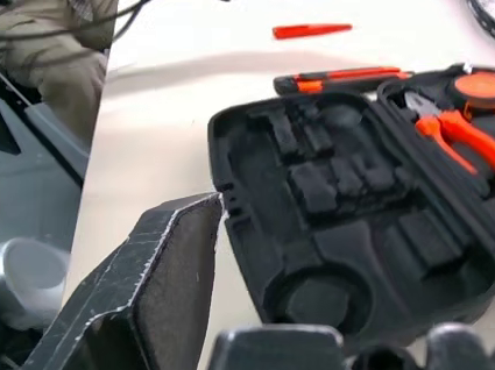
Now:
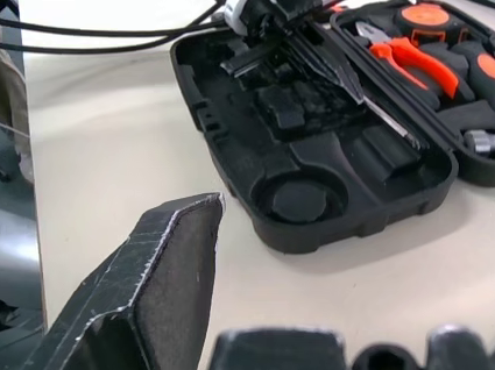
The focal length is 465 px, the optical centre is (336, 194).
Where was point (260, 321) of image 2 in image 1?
out of view
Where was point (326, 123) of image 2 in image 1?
[360, 207]
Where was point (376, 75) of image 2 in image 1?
[419, 153]
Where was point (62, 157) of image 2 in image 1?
[98, 225]
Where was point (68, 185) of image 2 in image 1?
[95, 255]
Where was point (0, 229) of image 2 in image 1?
[63, 275]
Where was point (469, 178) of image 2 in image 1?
out of view
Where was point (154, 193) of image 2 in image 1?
hidden
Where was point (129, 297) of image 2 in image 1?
on the gripper
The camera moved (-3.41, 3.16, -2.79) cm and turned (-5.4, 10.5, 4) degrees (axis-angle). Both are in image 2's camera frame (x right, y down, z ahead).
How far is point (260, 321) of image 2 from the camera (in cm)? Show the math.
In image 1: out of view, so can't triangulate
Depth by eye ≈ 23.9 cm
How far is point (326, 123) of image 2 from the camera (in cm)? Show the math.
In image 1: (360, 207)
Lens distortion: small
Corrected for the turn = (360, 207) rotated by (5.4, -10.5, -4) degrees = (274, 164)
Disparity in x = 274 - 326 = -52 px
Pixels from centre = 274 - 336 = -62 px
Depth = (focal length · move right - pixels from centre · move ahead) / disparity = (465 · (-3.41) - (-62) · (-2.79)) / (-52) = (-1585.65 - 172.98) / (-52) = -1758.63 / (-52) = 33.8 cm
